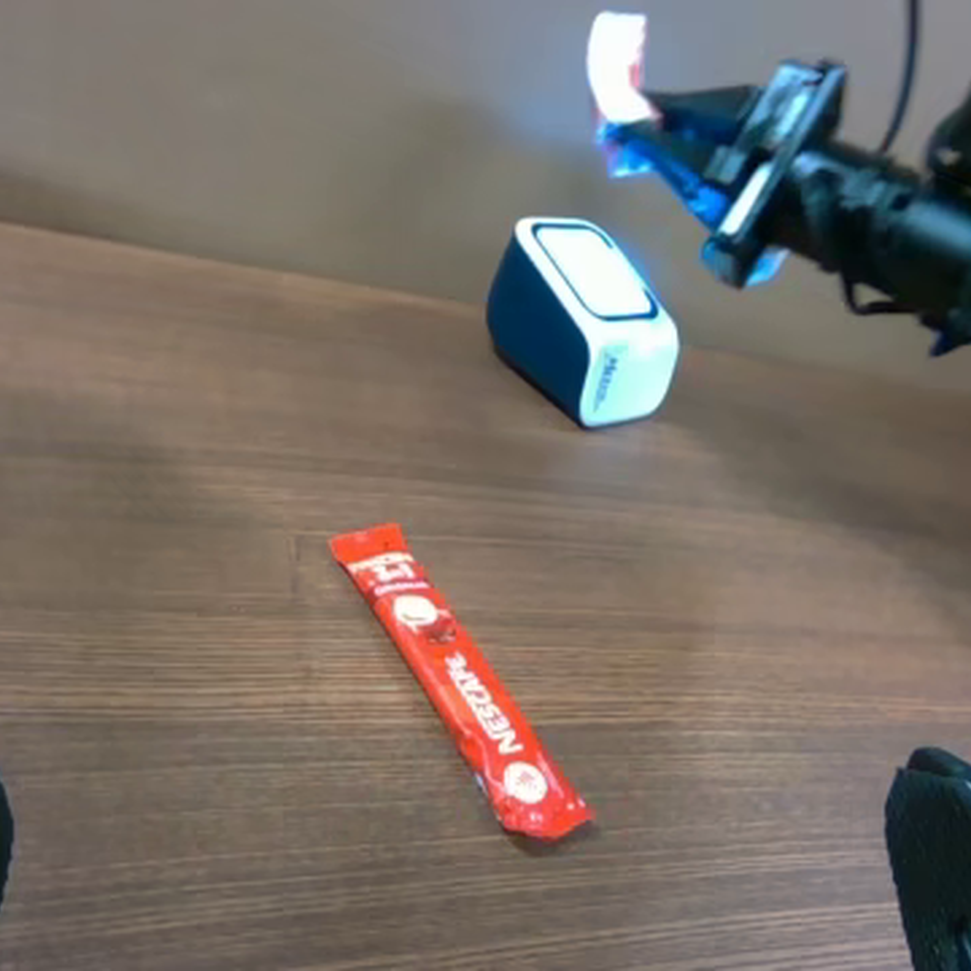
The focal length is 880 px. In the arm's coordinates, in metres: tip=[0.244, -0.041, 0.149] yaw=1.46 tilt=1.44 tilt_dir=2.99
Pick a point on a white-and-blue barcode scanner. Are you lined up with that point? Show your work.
White-and-blue barcode scanner: pixel (583, 319)
Spot straight below the gripper: below the picture
Gap right in the picture ≈ 0.108 m
Gap up in the picture ≈ 0.424 m
Picture right, in the arm's axes = (cos(yaw), sin(yaw)) = (cos(1.46), sin(1.46)) = (0.111, 0.994)
Picture up, in the arm's axes = (-sin(yaw), cos(yaw)) = (-0.994, 0.111)
Move = gap right × picture right + gap up × picture up = 0.108 × (0.111, 0.994) + 0.424 × (-0.994, 0.111) = (-0.409, 0.154) m
Target = tip + move = (0.244, -0.041) + (-0.409, 0.154) = (-0.165, 0.113) m
Distance to move = √((-0.409)² + 0.154²) = 0.437 m
Lined up (within 0.02 m)? 0.437 ≥ 0.02, so no
